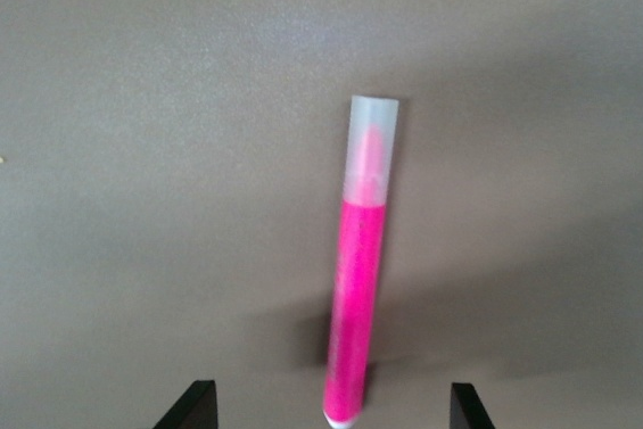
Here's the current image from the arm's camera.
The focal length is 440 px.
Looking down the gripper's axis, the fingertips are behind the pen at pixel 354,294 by 0.5cm.
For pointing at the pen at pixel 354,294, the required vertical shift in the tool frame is up.
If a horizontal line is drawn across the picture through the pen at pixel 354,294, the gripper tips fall below it.
